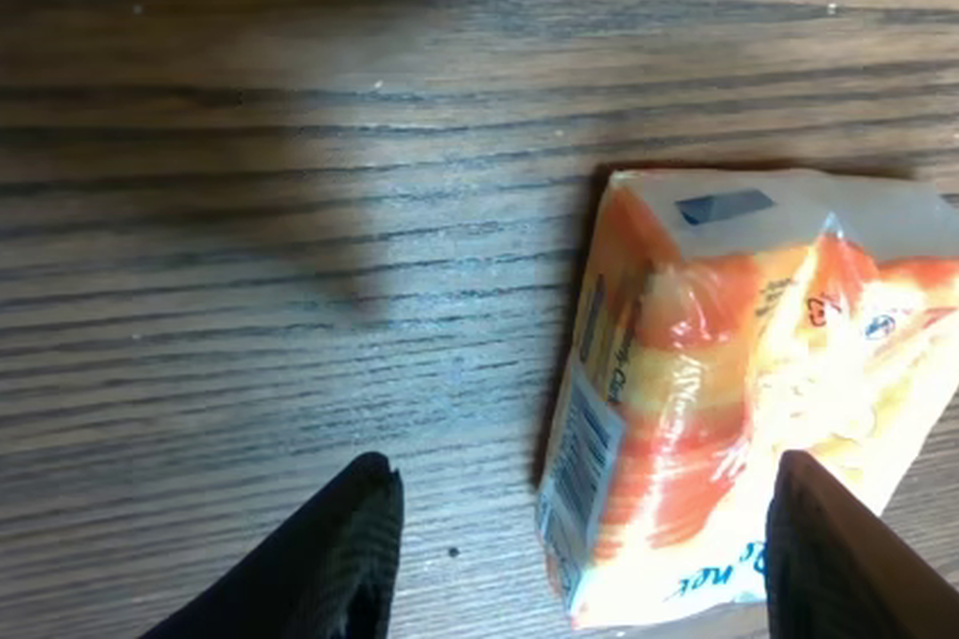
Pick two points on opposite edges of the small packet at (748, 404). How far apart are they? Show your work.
Actual span ≈ 5.5 cm
Edges: (567, 366), (922, 442)
Span in the image = √((922 − 567)² + (442 − 366)²) = 363 px
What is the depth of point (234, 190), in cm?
9.1
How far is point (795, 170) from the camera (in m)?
0.109
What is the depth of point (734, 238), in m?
0.090
